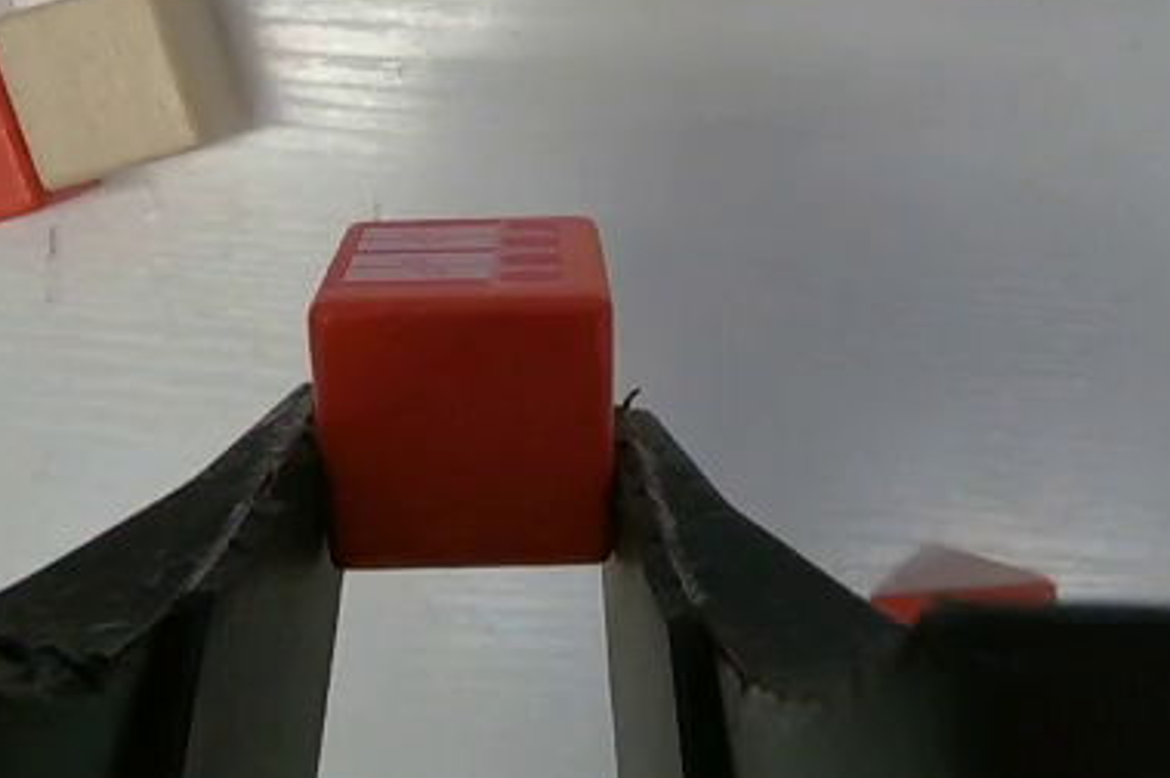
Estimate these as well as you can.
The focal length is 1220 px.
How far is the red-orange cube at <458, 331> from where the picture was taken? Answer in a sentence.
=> The red-orange cube at <458, 331> sits 12.5 cm from the camera.
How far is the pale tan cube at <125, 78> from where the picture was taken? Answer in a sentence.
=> The pale tan cube at <125, 78> sits 20.0 cm from the camera.
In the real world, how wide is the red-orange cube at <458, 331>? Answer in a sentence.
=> The width of the red-orange cube at <458, 331> is 3.1 cm.
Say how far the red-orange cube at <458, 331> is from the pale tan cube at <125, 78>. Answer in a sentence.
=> The 3D distance between the red-orange cube at <458, 331> and the pale tan cube at <125, 78> comes to 10.3 cm.
